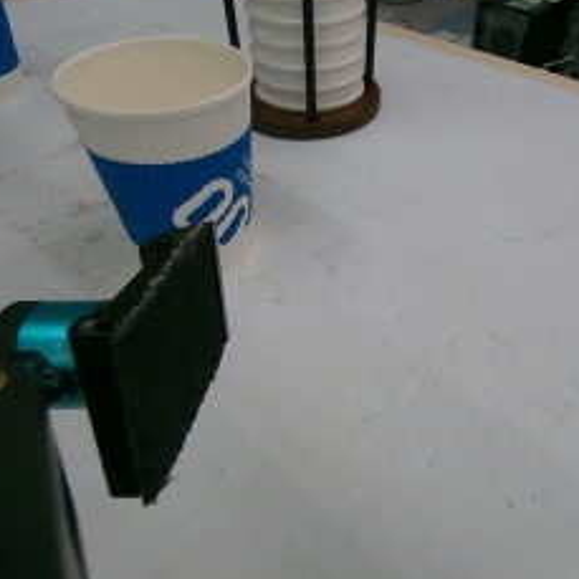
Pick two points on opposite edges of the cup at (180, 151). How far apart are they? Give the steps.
Physical size ≈ 6.4 cm
Edges: (87, 151), (249, 151)
Size in the image = 249 - 87 = 162 px
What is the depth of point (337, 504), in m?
0.187
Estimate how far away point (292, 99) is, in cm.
36.5
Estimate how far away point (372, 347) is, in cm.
23.8
